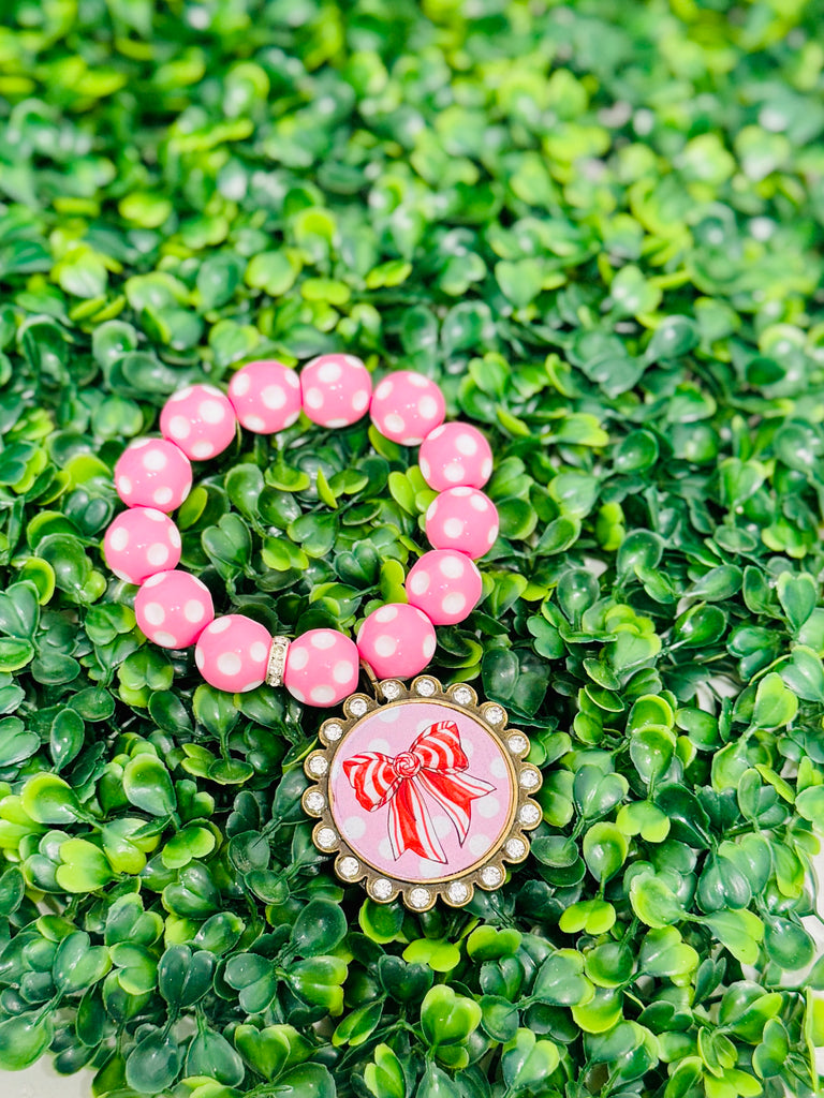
Between the spot at (288, 82) and the round pendant at pixel (422, 791), what's closest to the camera?
(A) the spot at (288, 82) (B) the round pendant at pixel (422, 791)
=> B
Has the pink bead at pixel (141, 544) got more than 300 mm of space between it and the camera?
(A) Yes (B) No
=> A
need distance the round pendant at pixel (422, 791) to the beaded bracelet at pixel (391, 728)
=> 18 mm
What's the length of the vector from the pink bead at pixel (141, 544) to the spot at (421, 756)?
(A) 196 mm (B) 136 mm (C) 94 mm
=> C
Tell me the distance between the spot at (755, 733) and the spot at (288, 82).
(A) 474 mm (B) 271 mm (C) 828 mm
=> B
At what distance from the camera does the beaded bracelet at pixel (391, 728) appear?
(A) 364 mm (B) 255 mm
=> A
For the spot at (732, 302) and the spot at (421, 756), how much farther from the camera is the first?
(A) 99 mm (B) 22 mm (C) 46 mm
=> A
So how far away from us is the spot at (755, 733) in this picture?
(A) 650 mm (B) 381 mm
=> B
